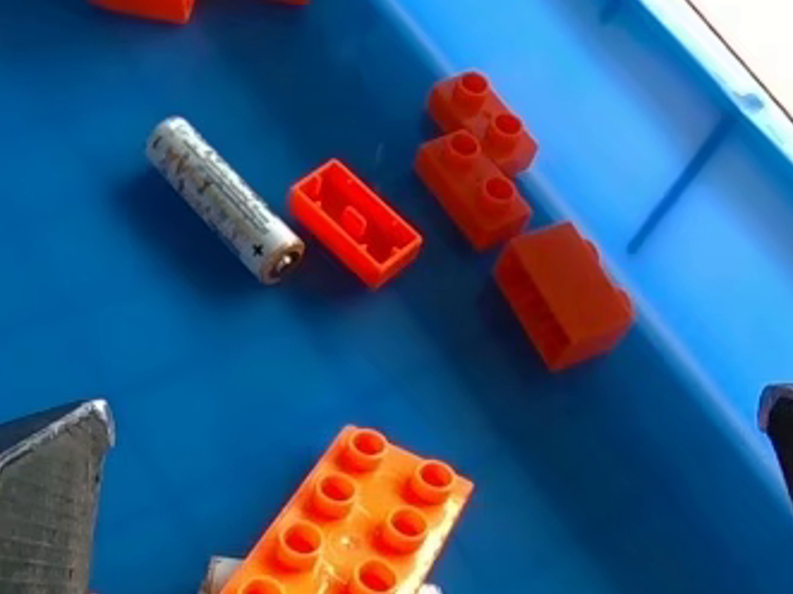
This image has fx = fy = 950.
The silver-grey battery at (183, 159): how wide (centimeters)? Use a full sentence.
The real width of the silver-grey battery at (183, 159) is roughly 1.3 cm.
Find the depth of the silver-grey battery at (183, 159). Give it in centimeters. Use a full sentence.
The depth of the silver-grey battery at (183, 159) is 21.1 cm.
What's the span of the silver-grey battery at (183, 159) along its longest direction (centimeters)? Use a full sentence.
End to end, the silver-grey battery at (183, 159) spans about 4.4 cm.
